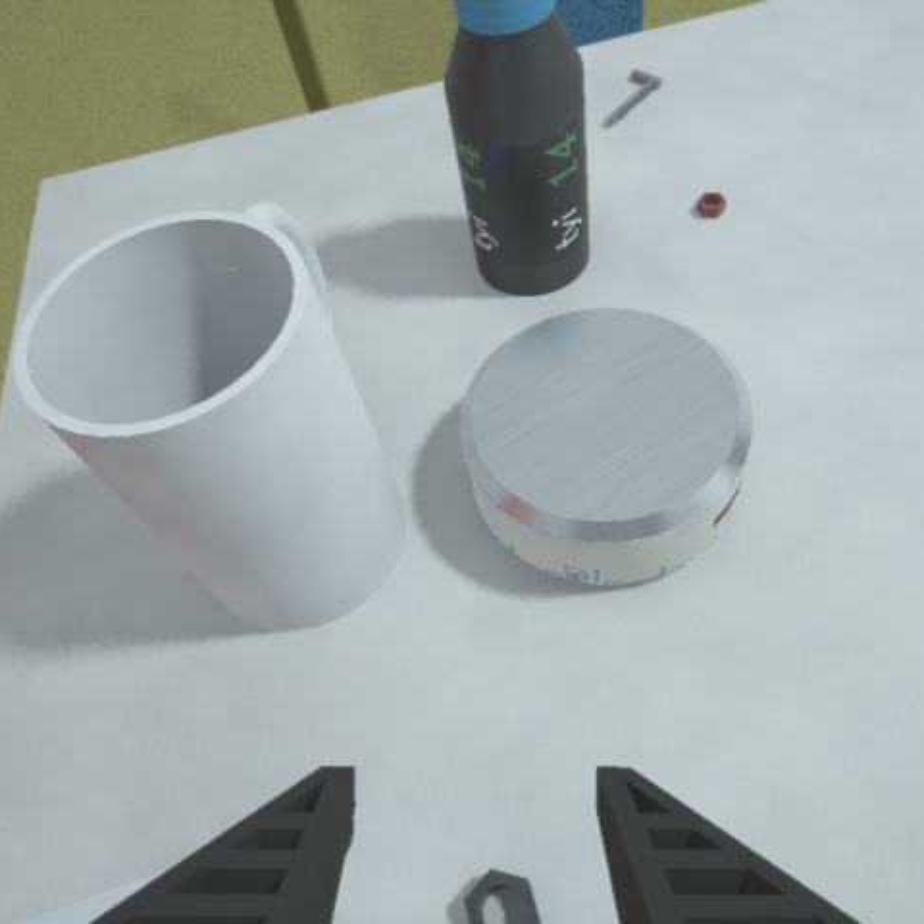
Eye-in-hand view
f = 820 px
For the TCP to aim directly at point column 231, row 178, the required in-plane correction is 114 millimeters left and 133 millimeters up.
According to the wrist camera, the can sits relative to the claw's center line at 32 millimeters up.
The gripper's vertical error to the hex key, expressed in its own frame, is 166 millimeters up.
